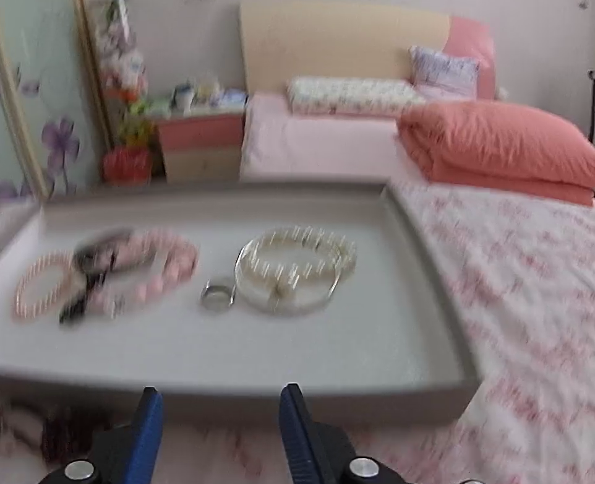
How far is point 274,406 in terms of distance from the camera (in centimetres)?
14.7

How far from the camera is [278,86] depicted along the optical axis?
2010mm

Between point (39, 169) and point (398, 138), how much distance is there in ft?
4.93

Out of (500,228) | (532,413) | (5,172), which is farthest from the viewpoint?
(5,172)

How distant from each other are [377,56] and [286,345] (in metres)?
2.12

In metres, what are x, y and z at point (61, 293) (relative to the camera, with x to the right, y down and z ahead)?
(-0.170, 0.034, 0.238)

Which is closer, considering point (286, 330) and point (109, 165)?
point (286, 330)

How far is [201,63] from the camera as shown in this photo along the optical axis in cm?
198.1

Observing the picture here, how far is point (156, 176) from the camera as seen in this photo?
2.02 metres

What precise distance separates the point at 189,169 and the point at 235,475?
6.385 feet

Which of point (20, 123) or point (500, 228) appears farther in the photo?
point (20, 123)

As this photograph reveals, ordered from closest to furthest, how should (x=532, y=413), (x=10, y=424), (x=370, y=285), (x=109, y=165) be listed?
(x=10, y=424)
(x=532, y=413)
(x=370, y=285)
(x=109, y=165)

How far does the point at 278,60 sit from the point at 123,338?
6.661 feet

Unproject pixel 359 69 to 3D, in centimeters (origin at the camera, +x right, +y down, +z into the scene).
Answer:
(37.8, -96.8, 198.3)

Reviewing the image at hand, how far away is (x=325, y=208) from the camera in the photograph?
0.32 metres

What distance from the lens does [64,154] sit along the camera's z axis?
160.2 centimetres

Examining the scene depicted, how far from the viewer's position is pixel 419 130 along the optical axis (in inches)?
50.35

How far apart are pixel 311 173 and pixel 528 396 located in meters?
1.03

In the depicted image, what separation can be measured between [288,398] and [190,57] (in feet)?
7.33

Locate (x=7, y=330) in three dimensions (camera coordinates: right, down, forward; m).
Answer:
(-0.199, 0.056, 0.203)

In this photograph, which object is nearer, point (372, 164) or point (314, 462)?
point (314, 462)

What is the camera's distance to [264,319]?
0.22m

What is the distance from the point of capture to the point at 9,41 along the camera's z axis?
43.06 inches
